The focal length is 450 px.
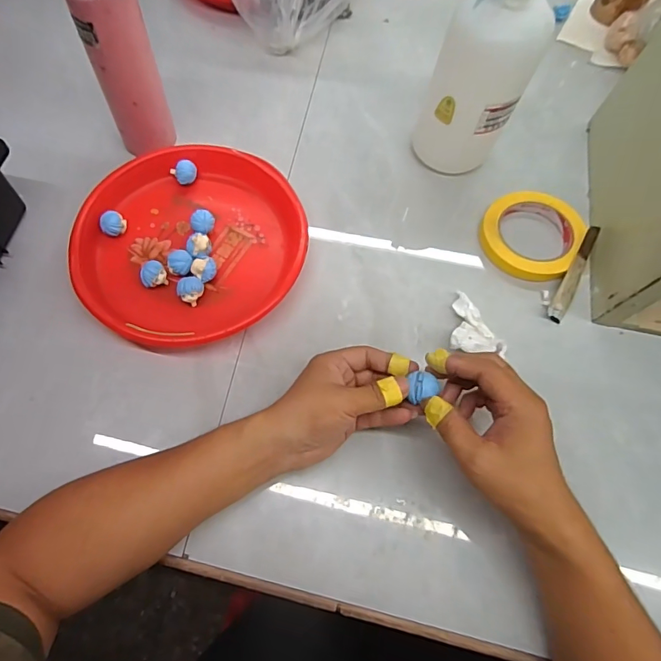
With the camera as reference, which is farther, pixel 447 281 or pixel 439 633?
pixel 447 281

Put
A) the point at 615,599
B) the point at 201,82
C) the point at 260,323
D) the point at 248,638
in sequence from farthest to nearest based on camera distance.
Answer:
the point at 201,82 > the point at 248,638 > the point at 260,323 > the point at 615,599

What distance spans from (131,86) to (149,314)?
248 millimetres

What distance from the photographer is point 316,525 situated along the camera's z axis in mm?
408

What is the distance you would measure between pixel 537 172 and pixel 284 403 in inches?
17.19

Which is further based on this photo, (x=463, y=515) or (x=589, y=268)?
(x=589, y=268)

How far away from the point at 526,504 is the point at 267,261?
0.34 meters

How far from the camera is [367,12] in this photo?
0.68m

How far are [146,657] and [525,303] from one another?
1.05 metres

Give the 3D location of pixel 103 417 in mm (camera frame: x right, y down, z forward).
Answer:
(-229, 88, 420)

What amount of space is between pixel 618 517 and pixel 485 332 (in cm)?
19.8

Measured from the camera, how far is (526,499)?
0.34 meters

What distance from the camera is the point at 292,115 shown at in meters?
0.60

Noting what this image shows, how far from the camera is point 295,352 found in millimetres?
469

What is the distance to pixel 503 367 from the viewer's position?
1.243 ft

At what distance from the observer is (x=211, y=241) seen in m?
0.50

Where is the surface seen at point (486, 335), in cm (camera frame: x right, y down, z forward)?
(15.1, 0.5, 47.2)

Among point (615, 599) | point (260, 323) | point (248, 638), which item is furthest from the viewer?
point (248, 638)

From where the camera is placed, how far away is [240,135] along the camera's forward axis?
1.877ft

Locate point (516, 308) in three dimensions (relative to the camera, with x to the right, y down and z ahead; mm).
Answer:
(193, -23, 510)

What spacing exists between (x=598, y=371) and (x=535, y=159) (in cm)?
27.5

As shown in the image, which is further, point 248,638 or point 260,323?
point 248,638

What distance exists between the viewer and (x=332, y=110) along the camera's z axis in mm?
605
